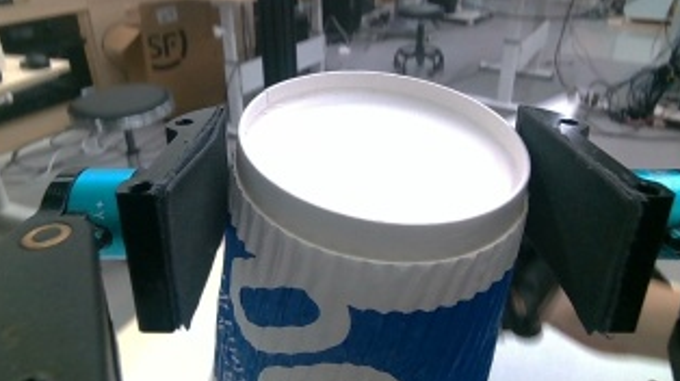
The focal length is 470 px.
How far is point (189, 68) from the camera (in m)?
2.621
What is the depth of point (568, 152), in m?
0.085
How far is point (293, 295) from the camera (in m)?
0.079
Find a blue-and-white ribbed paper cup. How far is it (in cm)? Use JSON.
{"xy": [382, 174], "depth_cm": 8.6}
